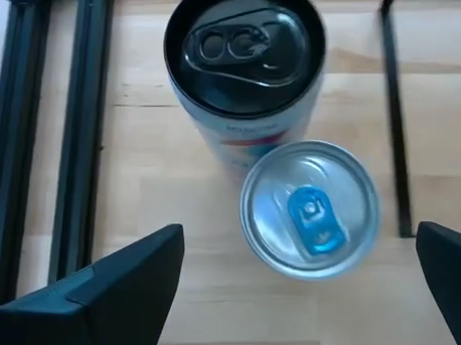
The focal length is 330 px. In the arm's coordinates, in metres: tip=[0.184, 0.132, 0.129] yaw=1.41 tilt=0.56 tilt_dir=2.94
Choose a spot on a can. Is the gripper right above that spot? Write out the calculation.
Can: at (309, 207)
Going straight down, the gripper lands at: (297, 241)
Offset right in the picture ≈ 0.004 m
Offset up in the picture ≈ 0.012 m
Picture right, in the arm's axes = (cos(yaw), sin(yaw)) = (cos(1.41), sin(1.41)) = (0.160, 0.987)
Picture up, in the arm's axes = (-sin(yaw), cos(yaw)) = (-0.987, 0.160)
Move = offset right × picture right + offset up × picture up = 0.004 × (0.160, 0.987) + 0.012 × (-0.987, 0.160) = (-0.011, 0.006) m
Target = tip + move = (0.184, 0.132) + (-0.011, 0.006) = (0.173, 0.138) m
Length of the move = √((-0.011)² + 0.006²) = 0.013 m
Lined up (within 0.02 m)? 0.013 < 0.02, so yes
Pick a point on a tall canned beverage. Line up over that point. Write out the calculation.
Tall canned beverage: at (246, 44)
Going straight down, the gripper lands at: (297, 241)
Offset right in the picture ≈ -0.018 m
Offset up in the picture ≈ 0.063 m
Picture right, in the arm's axes = (cos(yaw), sin(yaw)) = (cos(1.41), sin(1.41)) = (0.160, 0.987)
Picture up, in the arm's axes = (-sin(yaw), cos(yaw)) = (-0.987, 0.160)
Move = offset right × picture right + offset up × picture up = -0.018 × (0.160, 0.987) + 0.063 × (-0.987, 0.160) = (-0.065, -0.008) m
Target = tip + move = (0.184, 0.132) + (-0.065, -0.008) = (0.119, 0.124) m
Length of the move = √((-0.065)² + (-0.008)²) = 0.065 m
Lined up already (within 0.02 m)? 0.065 ≥ 0.02, so no
